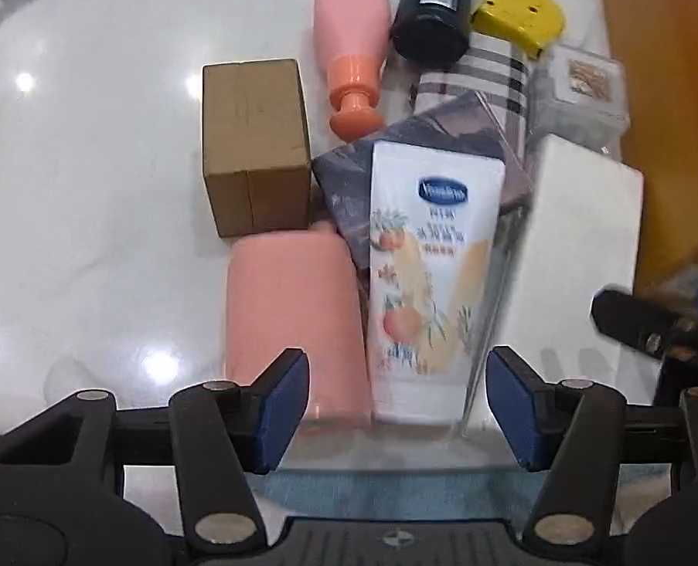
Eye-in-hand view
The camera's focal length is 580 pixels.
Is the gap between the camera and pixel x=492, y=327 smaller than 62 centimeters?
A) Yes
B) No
A) Yes
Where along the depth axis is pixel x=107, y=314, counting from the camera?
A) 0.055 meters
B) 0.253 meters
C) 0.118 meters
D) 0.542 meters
B) 0.253 meters
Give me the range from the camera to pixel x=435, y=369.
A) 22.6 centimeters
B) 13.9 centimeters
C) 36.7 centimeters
A) 22.6 centimeters
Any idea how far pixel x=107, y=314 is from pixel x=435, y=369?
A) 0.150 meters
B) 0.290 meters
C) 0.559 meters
A) 0.150 meters
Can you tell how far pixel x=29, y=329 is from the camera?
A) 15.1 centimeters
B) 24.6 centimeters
B) 24.6 centimeters
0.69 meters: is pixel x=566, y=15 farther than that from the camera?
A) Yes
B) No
B) No
